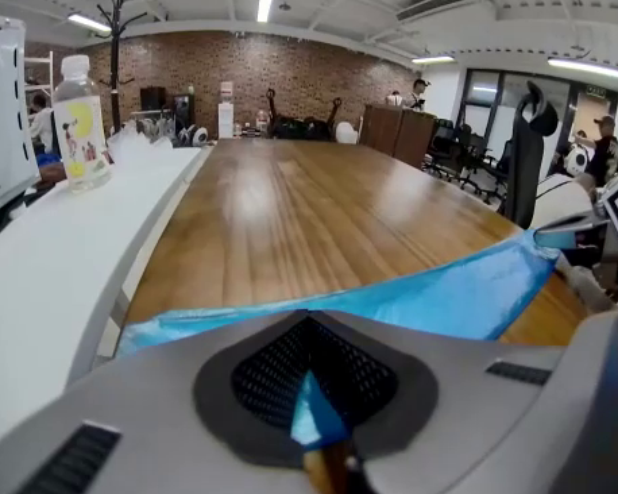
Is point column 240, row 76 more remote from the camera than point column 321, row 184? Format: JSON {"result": true}
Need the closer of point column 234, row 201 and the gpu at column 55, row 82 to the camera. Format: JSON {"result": null}
